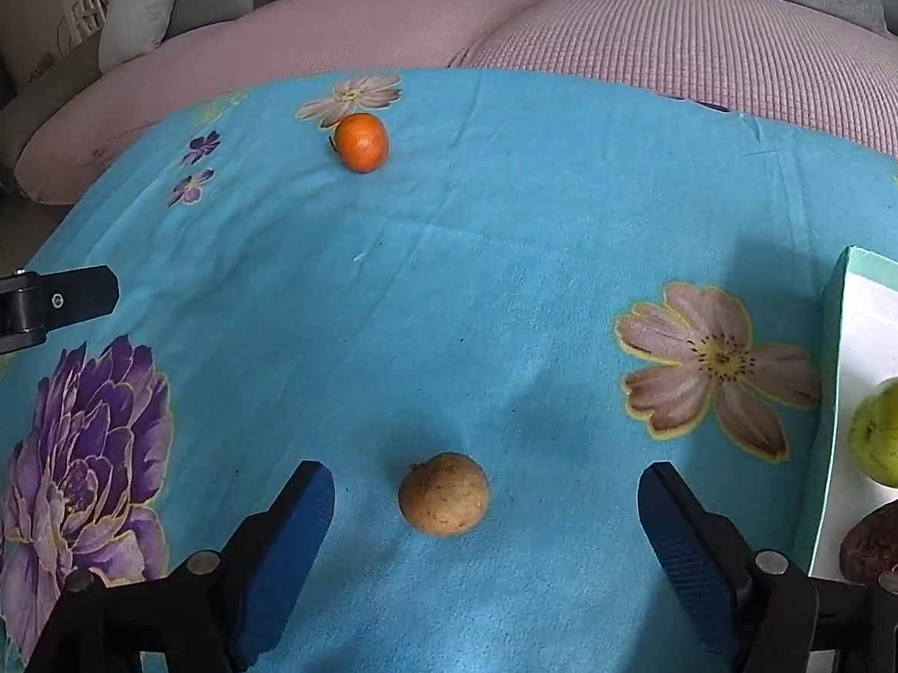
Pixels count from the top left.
Adding atmospheric haze in post, where far objects fade toward gray, which of the orange located at (359, 137) or the small tan fruit located at (444, 495) would keep more of its original color?
the small tan fruit
Under the rule 'ignore the orange located at (359, 137) unless it is the nearer of it and the small tan fruit located at (444, 495) to the lens', is the orange located at (359, 137) ignored?
yes
